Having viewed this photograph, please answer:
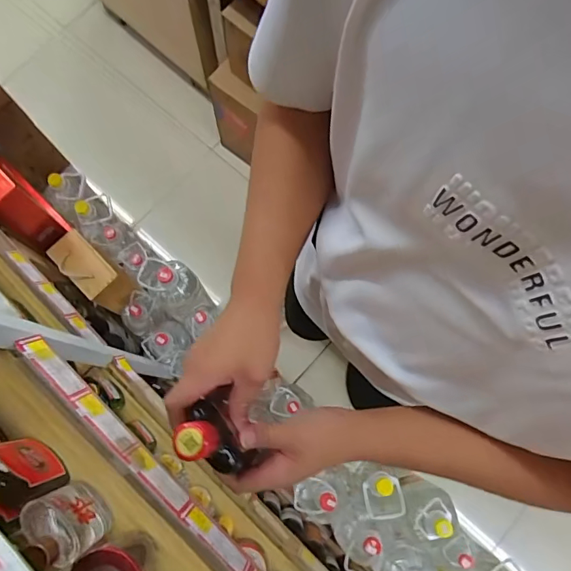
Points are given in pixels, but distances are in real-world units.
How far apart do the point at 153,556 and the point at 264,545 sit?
13.13 inches

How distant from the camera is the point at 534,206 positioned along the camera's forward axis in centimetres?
21.6

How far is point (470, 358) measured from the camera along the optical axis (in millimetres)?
331

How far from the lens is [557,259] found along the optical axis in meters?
0.226

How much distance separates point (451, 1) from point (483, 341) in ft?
0.692

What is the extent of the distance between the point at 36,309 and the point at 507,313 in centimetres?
82.9

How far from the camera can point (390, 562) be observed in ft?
3.641

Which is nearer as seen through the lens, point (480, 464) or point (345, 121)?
point (345, 121)

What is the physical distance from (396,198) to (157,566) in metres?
0.439

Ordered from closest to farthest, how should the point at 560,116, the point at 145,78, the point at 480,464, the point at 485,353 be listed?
the point at 560,116 → the point at 485,353 → the point at 480,464 → the point at 145,78

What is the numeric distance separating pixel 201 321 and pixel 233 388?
0.885m

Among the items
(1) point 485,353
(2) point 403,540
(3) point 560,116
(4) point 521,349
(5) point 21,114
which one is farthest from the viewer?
(5) point 21,114

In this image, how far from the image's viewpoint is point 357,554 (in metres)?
1.088

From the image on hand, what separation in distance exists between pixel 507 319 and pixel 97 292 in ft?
3.574

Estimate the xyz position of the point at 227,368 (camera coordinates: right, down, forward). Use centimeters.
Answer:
(-5.1, 7.3, 36.9)

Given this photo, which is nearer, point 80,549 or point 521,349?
point 521,349

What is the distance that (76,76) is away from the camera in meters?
1.691

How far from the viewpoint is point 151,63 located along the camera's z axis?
1705 millimetres

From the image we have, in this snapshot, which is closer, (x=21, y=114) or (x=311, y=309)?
(x=311, y=309)

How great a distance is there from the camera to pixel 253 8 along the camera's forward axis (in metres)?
1.071

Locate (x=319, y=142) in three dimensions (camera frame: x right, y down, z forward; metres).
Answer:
(0.030, -0.129, 0.403)

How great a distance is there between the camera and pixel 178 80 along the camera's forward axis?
1774 mm

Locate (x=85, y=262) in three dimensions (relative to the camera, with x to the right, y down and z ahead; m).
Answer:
(-0.546, -0.059, 1.153)
